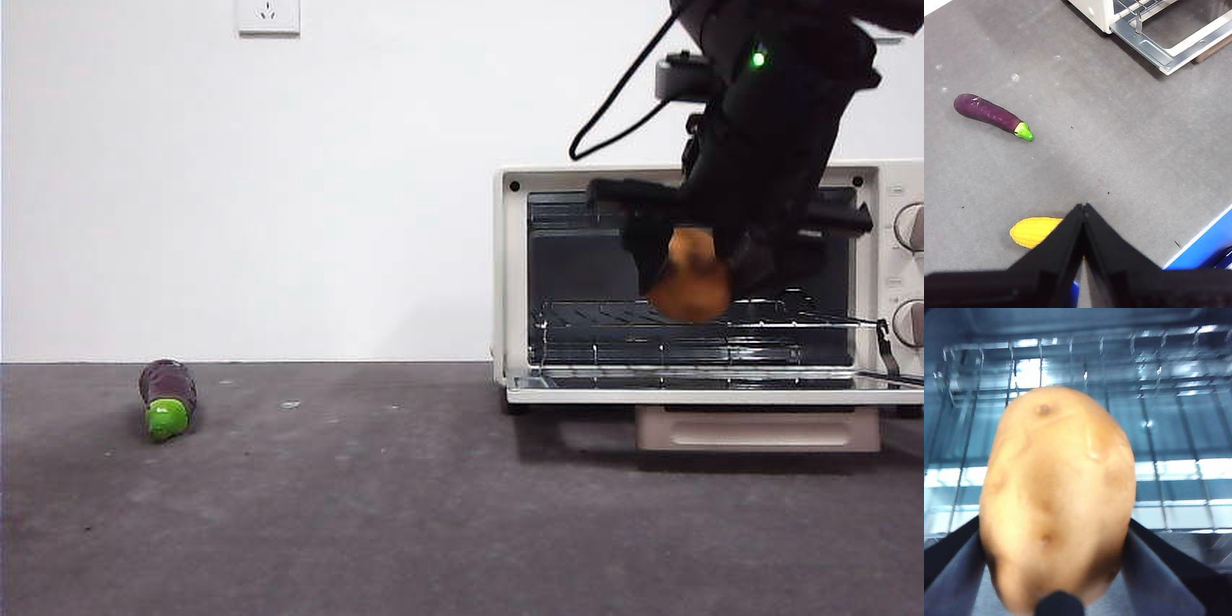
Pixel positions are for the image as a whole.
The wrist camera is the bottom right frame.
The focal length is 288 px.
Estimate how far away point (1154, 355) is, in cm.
27.4
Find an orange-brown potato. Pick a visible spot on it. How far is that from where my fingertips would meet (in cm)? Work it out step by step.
Where the fingertips would meet: at (1056, 516), depth ~ 13.4 cm
Orange-brown potato: at (1058, 501), depth ~ 8.4 cm
Ahead = object depth - fingertip depth = 8.4 - 13.4 = -5.0 cm
Right of the fingertips ~ 0.1 cm
Down from the fingertips ~ -1.4 cm
Total distance = sqrt(ahead**2 + right**2 + down**2) = sqrt((-5.0)**2 + 0.1**2 + (-1.4)**2) = 5.2 cm
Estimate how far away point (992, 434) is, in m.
0.252
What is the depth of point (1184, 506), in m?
0.195
